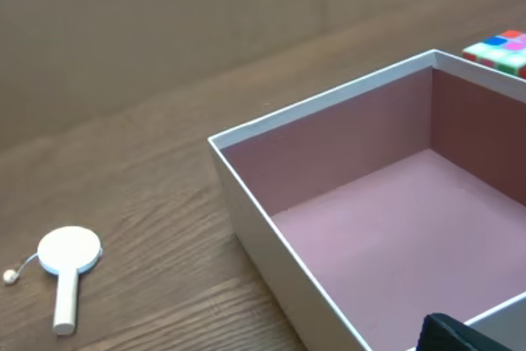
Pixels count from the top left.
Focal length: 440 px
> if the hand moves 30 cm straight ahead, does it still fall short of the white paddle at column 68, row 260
Nope
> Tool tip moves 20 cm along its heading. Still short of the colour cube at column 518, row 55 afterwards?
Yep
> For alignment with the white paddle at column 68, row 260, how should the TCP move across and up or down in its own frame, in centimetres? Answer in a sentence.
It's 11.2 cm to the left and 14.3 cm down in the gripper's frame.
